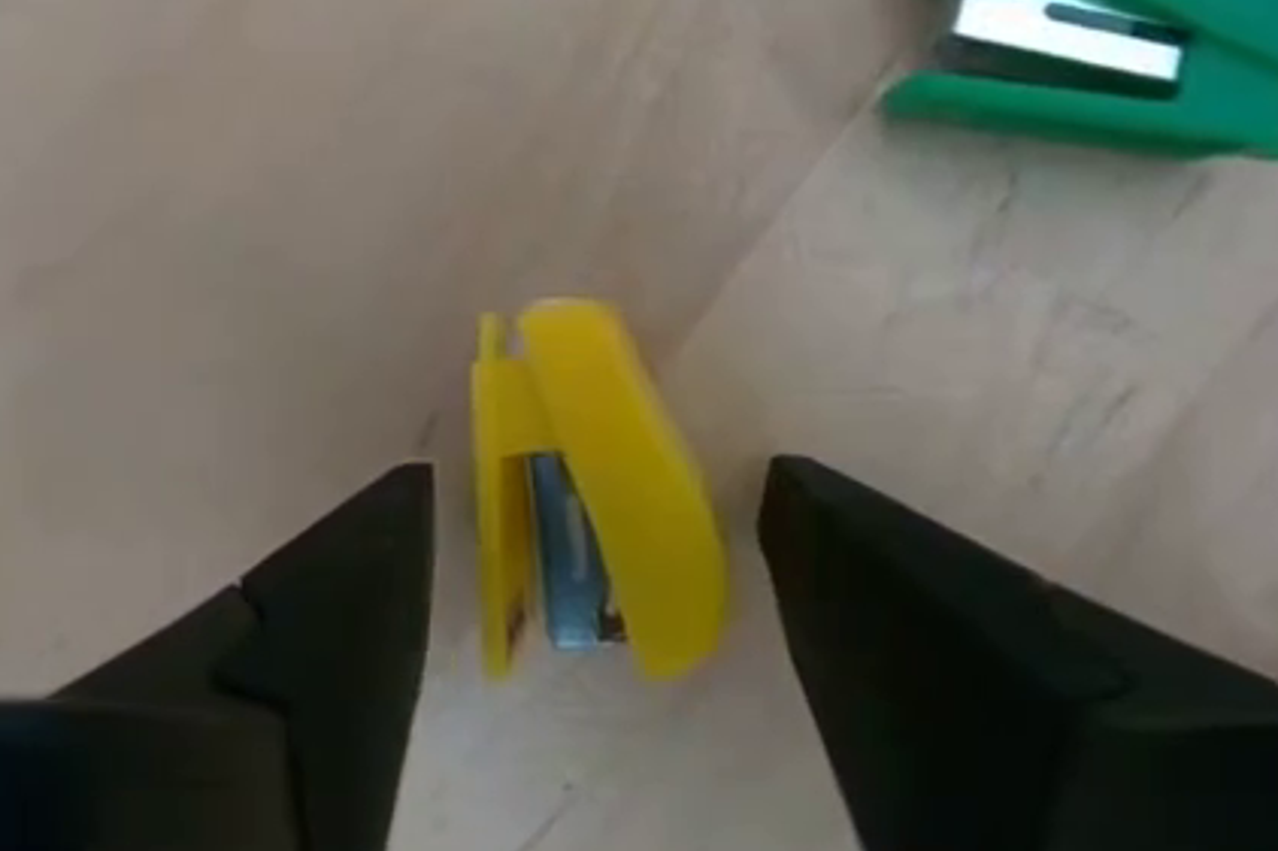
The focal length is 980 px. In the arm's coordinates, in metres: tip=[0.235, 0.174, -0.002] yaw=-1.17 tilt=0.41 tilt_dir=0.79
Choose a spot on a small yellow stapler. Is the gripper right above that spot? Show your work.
Small yellow stapler: at (592, 540)
Spot straight below the gripper: (598, 496)
Gap right in the picture ≈ 0.000 m
Gap up in the picture ≈ -0.003 m
Picture right, in the arm's axes = (cos(yaw), sin(yaw)) = (cos(-1.17), sin(-1.17)) = (0.390, -0.921)
Picture up, in the arm's axes = (-sin(yaw), cos(yaw)) = (0.921, 0.390)
Move = gap right × picture right + gap up × picture up = 0.000 × (0.390, -0.921) + (-0.003) × (0.921, 0.390) = (-0.003, -0.001) m
Target = tip + move = (0.235, 0.174) + (-0.003, -0.001) = (0.232, 0.173) m
Distance to move = √((-0.003)² + (-0.001)²) = 0.003 m
Lined up (within 0.02 m)? 0.003 < 0.02, so yes
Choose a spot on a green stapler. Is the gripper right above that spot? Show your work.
Green stapler: at (1137, 16)
Spot straight below the gripper: (598, 496)
Gap right in the picture ≈ 0.051 m
Gap up in the picture ≈ 0.048 m
Picture right, in the arm's axes = (cos(yaw), sin(yaw)) = (cos(-1.17), sin(-1.17)) = (0.390, -0.921)
Picture up, in the arm's axes = (-sin(yaw), cos(yaw)) = (0.921, 0.390)
Move = gap right × picture right + gap up × picture up = 0.051 × (0.390, -0.921) + 0.048 × (0.921, 0.390) = (0.064, -0.028) m
Target = tip + move = (0.235, 0.174) + (0.064, -0.028) = (0.299, 0.146) m
Distance to move = √(0.064² + (-0.028)²) = 0.070 m
Lined up (within 0.02 m)? 0.070 ≥ 0.02, so no
